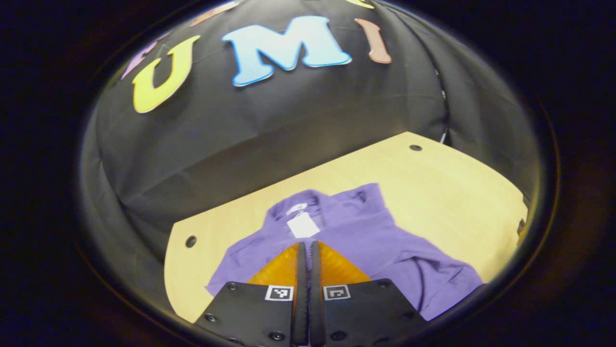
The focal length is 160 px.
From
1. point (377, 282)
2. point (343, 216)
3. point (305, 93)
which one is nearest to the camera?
point (377, 282)

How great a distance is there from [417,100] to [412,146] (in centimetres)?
31.3

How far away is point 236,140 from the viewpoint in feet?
1.457

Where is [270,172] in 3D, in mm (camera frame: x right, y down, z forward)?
(-135, -18, 543)

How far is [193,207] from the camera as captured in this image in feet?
1.656

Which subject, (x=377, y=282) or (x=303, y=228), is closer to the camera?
(x=377, y=282)

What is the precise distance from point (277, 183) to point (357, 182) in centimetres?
28.5

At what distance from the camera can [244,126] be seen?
42.7 cm

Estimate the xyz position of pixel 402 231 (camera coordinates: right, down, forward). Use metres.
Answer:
(0.182, 0.119, 0.240)

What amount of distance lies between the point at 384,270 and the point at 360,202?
0.193 meters

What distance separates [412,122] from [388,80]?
0.292 meters

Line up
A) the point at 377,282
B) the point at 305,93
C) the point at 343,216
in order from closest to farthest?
the point at 377,282, the point at 343,216, the point at 305,93

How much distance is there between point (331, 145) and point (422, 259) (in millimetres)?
505

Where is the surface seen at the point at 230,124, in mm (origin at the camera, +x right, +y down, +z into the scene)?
(-238, -181, 405)

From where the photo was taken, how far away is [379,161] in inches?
20.06

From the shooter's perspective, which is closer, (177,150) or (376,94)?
(177,150)

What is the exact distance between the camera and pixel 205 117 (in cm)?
36.9

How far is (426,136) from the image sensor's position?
25.84 inches

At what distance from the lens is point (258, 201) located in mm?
497

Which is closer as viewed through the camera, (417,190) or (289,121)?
(417,190)

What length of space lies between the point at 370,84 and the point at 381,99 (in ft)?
0.293

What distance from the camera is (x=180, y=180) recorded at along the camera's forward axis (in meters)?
0.430

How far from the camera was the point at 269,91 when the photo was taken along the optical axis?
0.396 meters
